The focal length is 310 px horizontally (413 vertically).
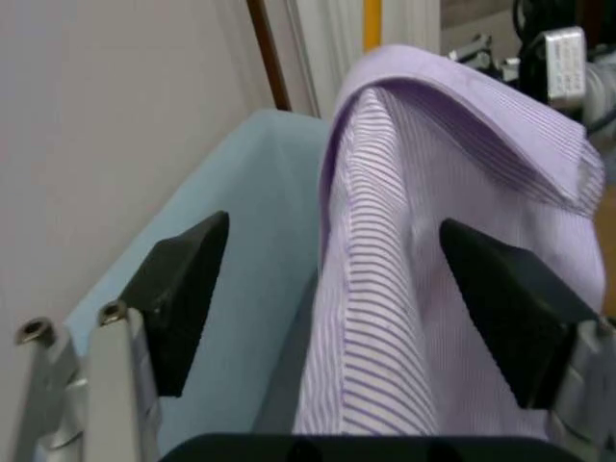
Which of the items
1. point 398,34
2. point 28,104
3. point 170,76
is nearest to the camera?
point 28,104

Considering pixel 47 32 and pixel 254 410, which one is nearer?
pixel 47 32

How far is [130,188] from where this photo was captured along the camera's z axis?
60.9 cm

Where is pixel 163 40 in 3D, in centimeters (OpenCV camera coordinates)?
(-30.3, -30.9, 66.4)

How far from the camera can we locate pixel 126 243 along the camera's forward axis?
604mm

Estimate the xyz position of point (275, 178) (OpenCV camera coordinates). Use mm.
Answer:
(-77, -109, 832)

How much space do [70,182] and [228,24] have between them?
526 millimetres

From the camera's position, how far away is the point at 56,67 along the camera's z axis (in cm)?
49.0

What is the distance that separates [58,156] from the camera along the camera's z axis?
0.496 meters

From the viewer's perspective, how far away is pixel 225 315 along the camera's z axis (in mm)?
665

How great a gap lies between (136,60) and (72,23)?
11.2 centimetres

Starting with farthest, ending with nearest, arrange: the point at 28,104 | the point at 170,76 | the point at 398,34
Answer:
the point at 398,34
the point at 170,76
the point at 28,104

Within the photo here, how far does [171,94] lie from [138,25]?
11.4cm

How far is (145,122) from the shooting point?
63.3cm

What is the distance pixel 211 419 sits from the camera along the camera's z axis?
620mm

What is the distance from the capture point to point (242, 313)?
707 millimetres

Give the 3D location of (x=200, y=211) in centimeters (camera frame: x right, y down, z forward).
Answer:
(-21.4, -3.4, 64.1)

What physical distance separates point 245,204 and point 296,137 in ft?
0.660

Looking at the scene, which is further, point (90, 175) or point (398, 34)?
point (398, 34)

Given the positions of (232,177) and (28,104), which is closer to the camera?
(28,104)

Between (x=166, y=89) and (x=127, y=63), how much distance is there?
8.8 centimetres

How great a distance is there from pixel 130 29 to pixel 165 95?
10.9 cm

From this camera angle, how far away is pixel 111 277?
0.525 m
